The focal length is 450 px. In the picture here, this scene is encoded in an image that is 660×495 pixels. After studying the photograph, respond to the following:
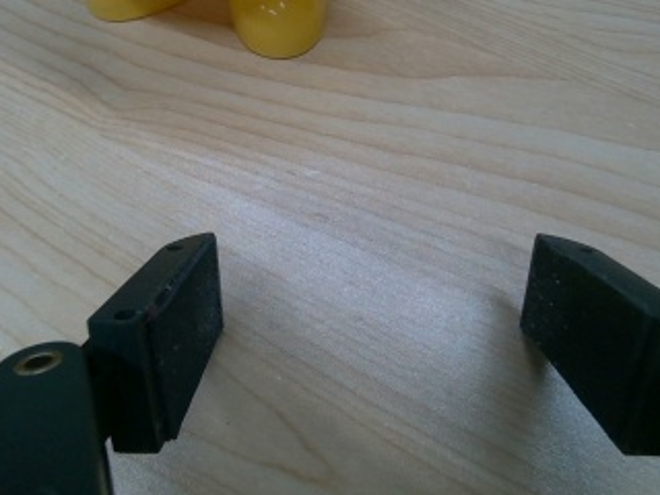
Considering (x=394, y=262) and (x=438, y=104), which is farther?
(x=438, y=104)

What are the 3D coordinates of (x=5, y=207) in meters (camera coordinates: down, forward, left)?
(-0.011, 0.122, 0.088)

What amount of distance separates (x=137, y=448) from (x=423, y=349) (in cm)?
6.2

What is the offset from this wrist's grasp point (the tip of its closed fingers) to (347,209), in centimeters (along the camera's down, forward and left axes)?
(-1.7, 0.7, 0.6)

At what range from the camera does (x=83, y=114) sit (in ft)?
0.450

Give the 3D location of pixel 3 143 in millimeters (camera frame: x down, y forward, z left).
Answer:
(-31, 132, 96)

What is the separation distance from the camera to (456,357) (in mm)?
101

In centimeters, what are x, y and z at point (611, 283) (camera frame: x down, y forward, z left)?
(0.6, 6.9, -4.4)

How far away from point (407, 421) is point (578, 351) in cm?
3.8

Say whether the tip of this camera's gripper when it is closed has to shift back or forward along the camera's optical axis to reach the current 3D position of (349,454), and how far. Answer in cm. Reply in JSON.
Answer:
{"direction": "back", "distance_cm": 2.0}

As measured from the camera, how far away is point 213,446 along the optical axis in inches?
3.67

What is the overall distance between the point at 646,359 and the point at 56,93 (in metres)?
0.166

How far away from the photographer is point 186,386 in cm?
7.4

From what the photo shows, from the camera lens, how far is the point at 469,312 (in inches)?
4.17

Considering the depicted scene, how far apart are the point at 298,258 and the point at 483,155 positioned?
0.061 metres

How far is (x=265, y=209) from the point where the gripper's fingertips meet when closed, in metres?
0.033

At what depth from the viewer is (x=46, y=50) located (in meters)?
0.151

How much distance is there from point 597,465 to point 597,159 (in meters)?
0.081

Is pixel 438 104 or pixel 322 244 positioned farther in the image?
pixel 438 104

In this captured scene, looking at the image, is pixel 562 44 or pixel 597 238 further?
pixel 562 44

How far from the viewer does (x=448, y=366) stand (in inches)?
3.95

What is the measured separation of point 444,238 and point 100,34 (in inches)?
5.34

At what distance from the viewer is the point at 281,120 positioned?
0.441 feet

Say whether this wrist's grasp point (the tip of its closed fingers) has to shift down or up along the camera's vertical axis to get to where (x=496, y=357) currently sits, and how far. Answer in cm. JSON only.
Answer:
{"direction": "down", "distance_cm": 1.9}

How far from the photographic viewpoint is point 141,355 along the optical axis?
6.2 cm

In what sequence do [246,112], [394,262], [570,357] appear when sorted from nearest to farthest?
[570,357]
[394,262]
[246,112]

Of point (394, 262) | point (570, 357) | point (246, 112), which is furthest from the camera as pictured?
point (246, 112)
